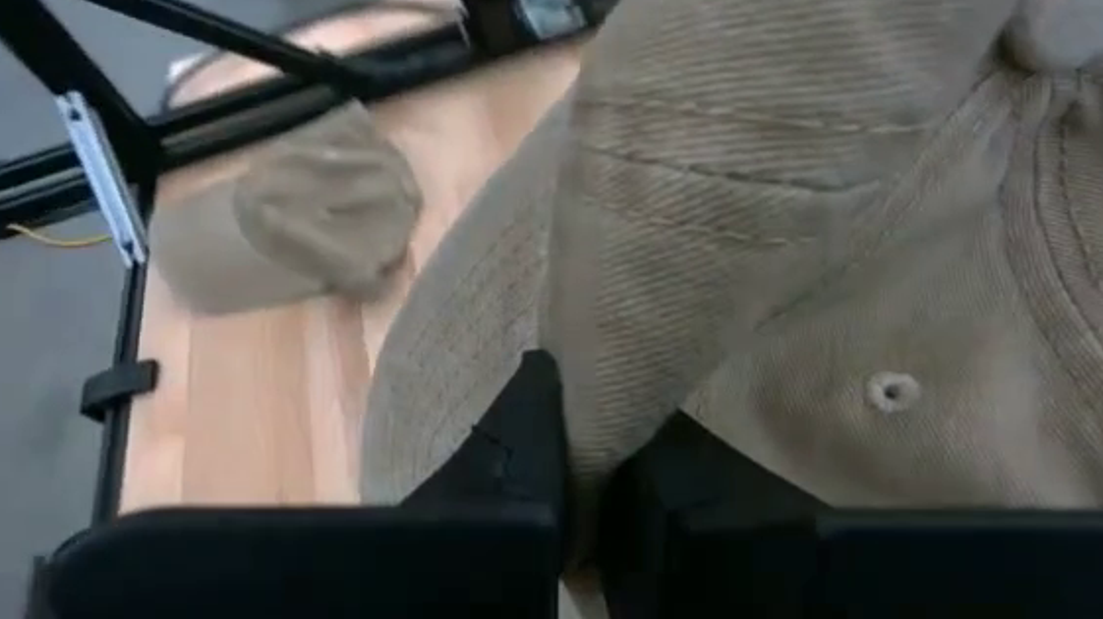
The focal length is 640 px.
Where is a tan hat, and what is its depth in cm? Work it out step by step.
Location: (290, 234)
Opposite edges: (184, 300), (407, 168)
Apparent size = √((407 - 184)² + (300 - 168)²) = 259 px
Real size ≈ 20.9 cm
Distance = focal length × real size / apparent size = 640 × 20.9 / 259 = 51.6 cm
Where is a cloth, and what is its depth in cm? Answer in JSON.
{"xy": [797, 232], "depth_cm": 8.1}
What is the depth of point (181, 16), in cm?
51.5
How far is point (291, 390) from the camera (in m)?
0.452
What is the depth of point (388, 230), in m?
0.502
